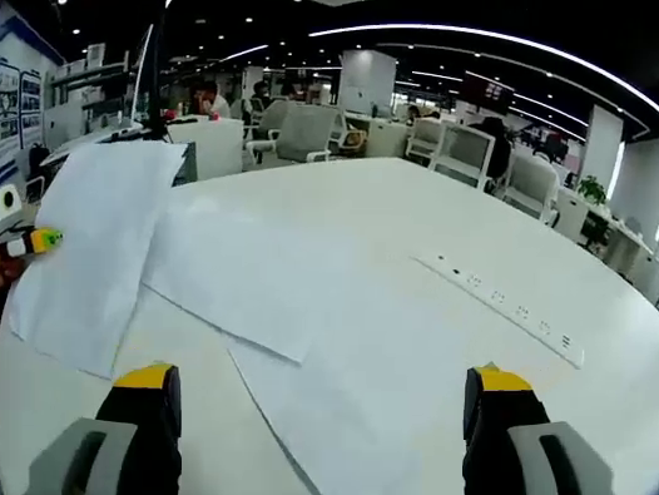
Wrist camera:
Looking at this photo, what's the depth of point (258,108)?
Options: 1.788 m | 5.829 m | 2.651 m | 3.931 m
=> 3.931 m
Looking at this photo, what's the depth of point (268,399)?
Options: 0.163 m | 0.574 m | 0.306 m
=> 0.163 m
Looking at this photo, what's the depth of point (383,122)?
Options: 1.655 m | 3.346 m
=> 3.346 m
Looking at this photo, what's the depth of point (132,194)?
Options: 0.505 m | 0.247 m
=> 0.247 m
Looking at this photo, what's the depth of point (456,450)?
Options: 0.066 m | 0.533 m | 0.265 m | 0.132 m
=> 0.132 m
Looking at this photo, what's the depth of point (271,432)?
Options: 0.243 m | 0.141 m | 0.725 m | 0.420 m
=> 0.141 m
